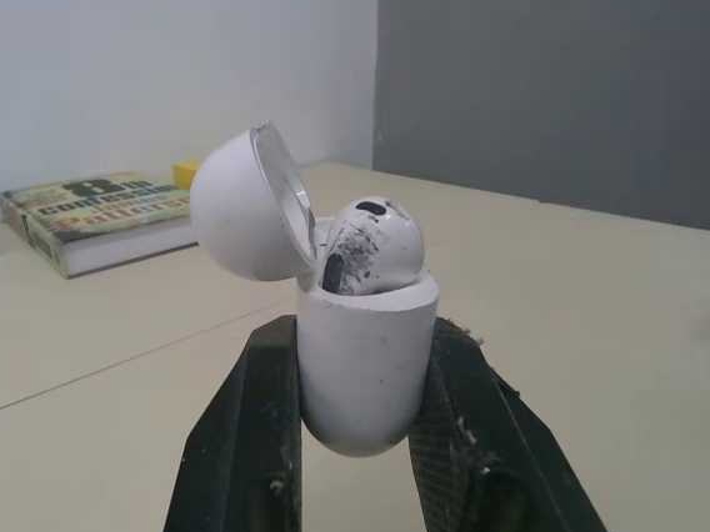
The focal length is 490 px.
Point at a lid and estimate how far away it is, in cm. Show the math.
Location: (253, 220)
Edge pixels: (225, 144), (276, 279)
Size in pixels = sqrt((276 - 225)^2 + (279 - 144)^2) = 144 px
Actual size: about 2.0 cm
Distance = focal length * actual size / size in pixels = 490 * 2.0 / 144 = 6.8 cm
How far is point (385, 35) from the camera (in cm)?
82.4
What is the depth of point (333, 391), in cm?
7.1
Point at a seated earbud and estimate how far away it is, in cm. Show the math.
Location: (375, 240)
Edge pixels: (326, 246), (423, 246)
Size in pixels = 423 - 326 = 97 px
Actual size: about 1.4 cm
Distance = focal length * actual size / size in pixels = 490 * 1.4 / 97 = 7.1 cm
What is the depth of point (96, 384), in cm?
27.2
